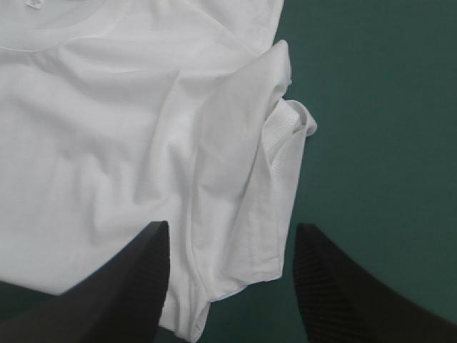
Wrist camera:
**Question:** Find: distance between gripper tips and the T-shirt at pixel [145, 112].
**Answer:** 0.228 metres

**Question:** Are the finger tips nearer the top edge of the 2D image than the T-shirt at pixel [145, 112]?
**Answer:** no

